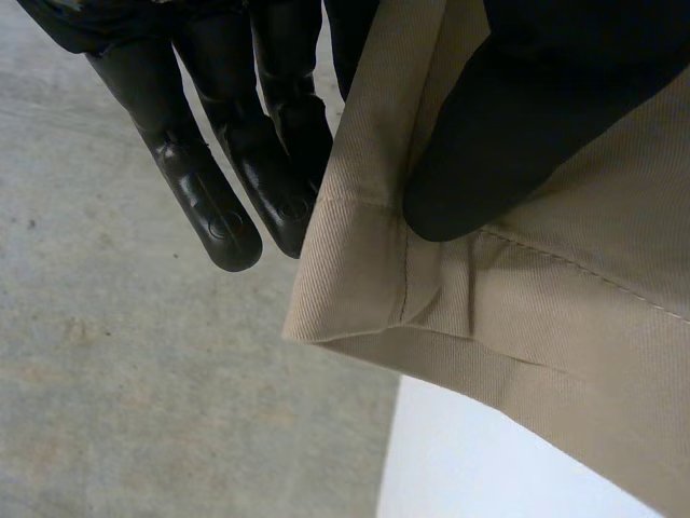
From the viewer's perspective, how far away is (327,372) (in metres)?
0.550

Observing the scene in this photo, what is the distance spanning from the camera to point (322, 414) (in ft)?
1.790

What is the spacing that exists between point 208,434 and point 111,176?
1.123ft

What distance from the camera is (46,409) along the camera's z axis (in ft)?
1.618

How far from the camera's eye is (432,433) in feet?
1.536

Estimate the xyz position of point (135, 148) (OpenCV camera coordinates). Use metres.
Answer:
(-0.266, -0.144, 0.530)

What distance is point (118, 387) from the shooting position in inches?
19.99

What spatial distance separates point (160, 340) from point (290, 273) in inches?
7.09

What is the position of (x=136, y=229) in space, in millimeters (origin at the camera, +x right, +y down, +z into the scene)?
(-261, -41, 524)

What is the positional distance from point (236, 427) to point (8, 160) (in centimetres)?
42.7

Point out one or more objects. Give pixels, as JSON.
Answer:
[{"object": "shorts", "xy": [539, 314]}]

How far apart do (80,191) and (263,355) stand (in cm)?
30.3

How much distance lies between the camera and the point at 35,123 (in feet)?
1.683

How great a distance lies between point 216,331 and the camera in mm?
531

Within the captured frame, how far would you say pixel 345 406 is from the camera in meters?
0.551
